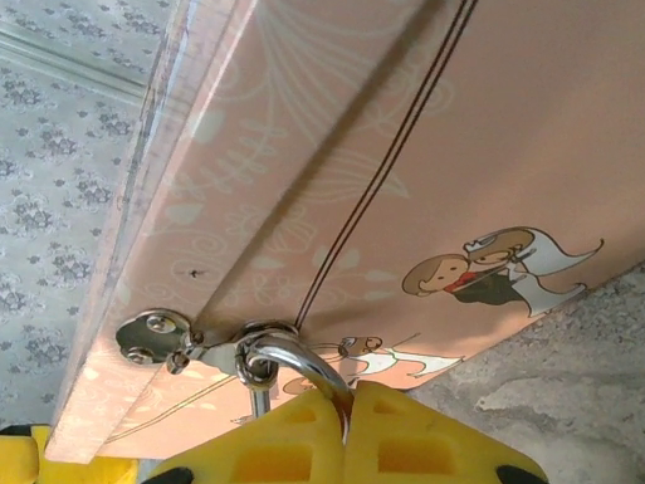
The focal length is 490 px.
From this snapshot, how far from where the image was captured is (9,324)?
656 mm

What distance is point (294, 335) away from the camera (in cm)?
9.9

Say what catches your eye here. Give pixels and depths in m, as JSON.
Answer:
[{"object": "padlock", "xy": [299, 370], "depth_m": 0.091}]

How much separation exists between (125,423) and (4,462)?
6.3cm

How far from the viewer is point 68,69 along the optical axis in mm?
743

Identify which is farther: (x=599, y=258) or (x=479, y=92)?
(x=599, y=258)

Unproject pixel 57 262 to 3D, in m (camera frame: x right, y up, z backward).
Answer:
(-0.372, -0.028, -0.698)

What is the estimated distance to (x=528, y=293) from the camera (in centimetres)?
9.8

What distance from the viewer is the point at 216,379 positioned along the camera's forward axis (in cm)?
12.1

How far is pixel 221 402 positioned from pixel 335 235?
0.258 ft

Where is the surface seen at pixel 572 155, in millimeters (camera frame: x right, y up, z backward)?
(35, 12, -68)

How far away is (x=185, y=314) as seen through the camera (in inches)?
3.59

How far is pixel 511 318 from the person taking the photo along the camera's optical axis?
0.107 m

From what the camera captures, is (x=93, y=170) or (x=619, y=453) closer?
(x=619, y=453)

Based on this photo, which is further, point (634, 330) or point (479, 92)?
point (634, 330)

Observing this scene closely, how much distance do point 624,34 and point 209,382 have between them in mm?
110

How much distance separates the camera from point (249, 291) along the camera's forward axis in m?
0.088

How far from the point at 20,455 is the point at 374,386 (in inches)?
5.83
